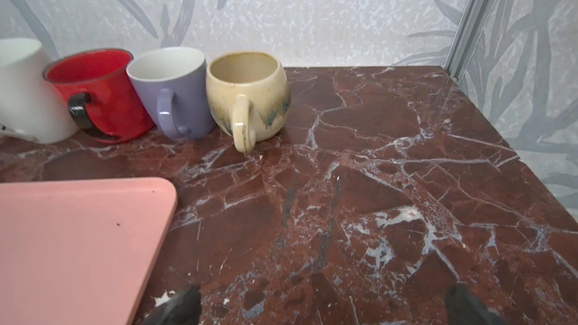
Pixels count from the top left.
What about the beige mug, within 0.14 m of the jaw tips?
No
